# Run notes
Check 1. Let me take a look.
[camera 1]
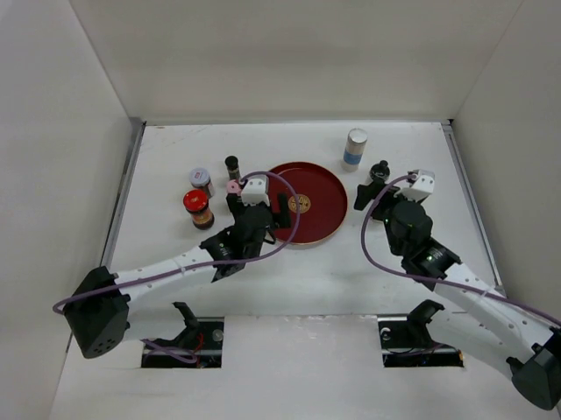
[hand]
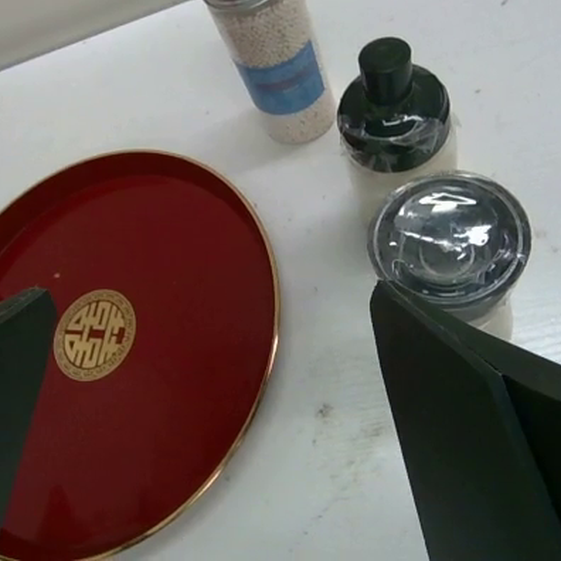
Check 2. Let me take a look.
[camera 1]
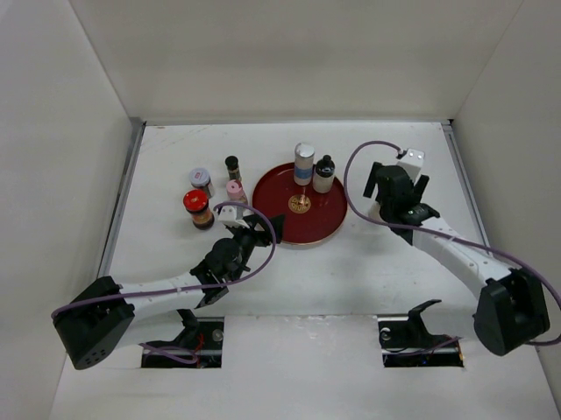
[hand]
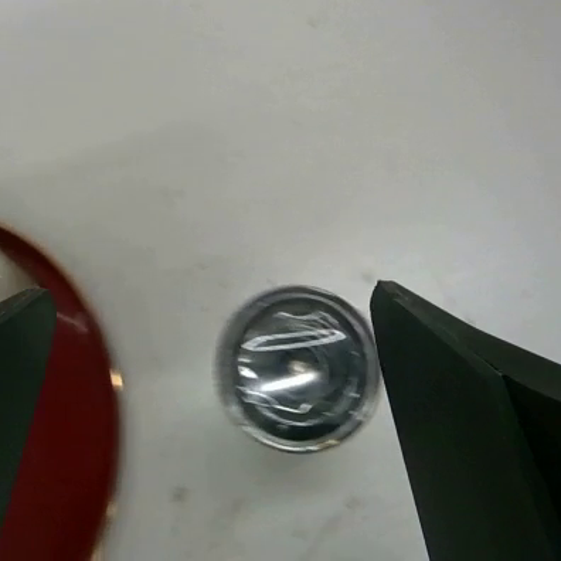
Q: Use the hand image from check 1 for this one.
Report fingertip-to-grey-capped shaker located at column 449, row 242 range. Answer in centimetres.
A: 12.0 cm
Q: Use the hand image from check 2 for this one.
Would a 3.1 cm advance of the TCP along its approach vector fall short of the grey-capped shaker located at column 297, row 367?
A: no
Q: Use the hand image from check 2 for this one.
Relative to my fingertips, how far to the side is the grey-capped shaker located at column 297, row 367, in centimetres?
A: 3.1 cm to the right
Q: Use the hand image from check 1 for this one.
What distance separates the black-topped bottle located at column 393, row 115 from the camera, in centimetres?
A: 28.2 cm
